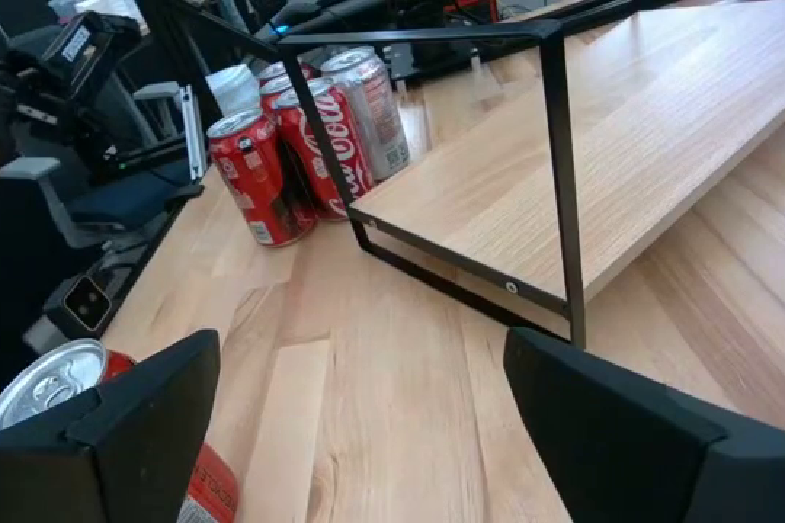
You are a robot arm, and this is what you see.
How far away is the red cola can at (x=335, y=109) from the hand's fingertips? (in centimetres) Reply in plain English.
33.9 centimeters in a straight line.

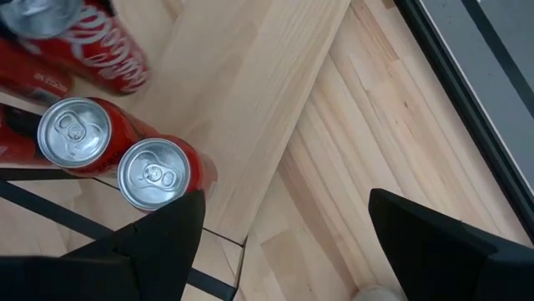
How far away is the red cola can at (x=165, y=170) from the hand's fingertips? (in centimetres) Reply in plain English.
12.7 centimeters in a straight line.

